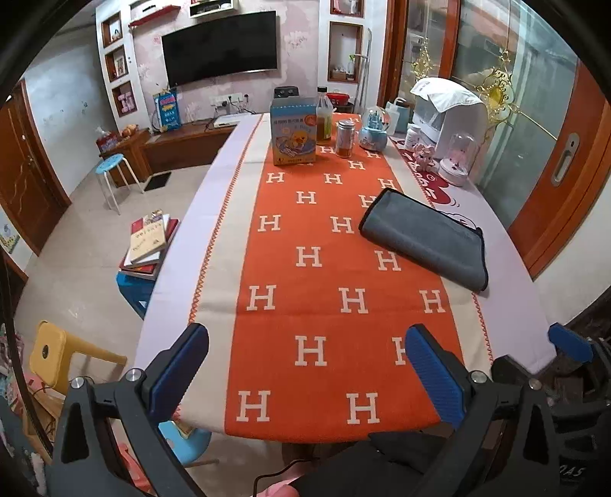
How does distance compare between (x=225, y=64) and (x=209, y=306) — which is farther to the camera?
(x=225, y=64)

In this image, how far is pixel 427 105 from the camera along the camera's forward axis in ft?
2.138

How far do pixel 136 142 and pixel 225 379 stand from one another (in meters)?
2.504

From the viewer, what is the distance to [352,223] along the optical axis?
1.612ft

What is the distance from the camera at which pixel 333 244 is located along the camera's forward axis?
1.489 ft

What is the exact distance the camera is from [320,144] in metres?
0.723

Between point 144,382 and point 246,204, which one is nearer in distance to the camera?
point 144,382

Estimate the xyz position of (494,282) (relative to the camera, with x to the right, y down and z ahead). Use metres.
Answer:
(0.429, 0.052, 0.398)

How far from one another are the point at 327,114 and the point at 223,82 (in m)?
1.881

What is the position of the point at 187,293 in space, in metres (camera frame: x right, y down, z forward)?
(-0.209, 0.061, 0.383)

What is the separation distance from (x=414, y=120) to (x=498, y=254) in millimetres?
644

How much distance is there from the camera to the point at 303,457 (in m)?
0.682

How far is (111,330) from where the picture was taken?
1.054 m

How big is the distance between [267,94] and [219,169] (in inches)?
72.30

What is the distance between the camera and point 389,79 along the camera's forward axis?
1258 millimetres

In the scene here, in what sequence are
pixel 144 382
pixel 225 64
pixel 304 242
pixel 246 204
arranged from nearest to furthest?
pixel 144 382
pixel 304 242
pixel 246 204
pixel 225 64

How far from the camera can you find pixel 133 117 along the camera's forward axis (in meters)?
1.723
